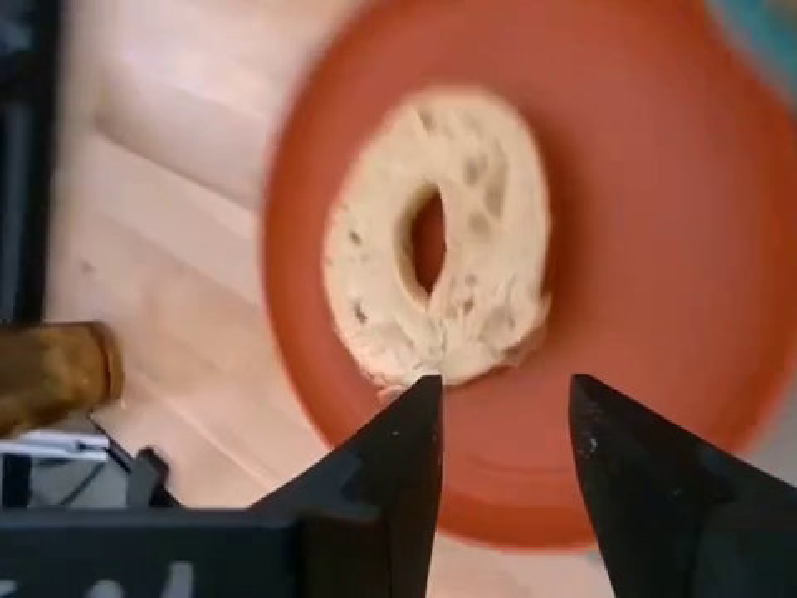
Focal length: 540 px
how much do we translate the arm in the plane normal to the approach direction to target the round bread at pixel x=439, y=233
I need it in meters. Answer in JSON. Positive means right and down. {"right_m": -0.018, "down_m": -0.012}
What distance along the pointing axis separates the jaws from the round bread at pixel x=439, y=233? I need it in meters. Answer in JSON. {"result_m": 0.088}
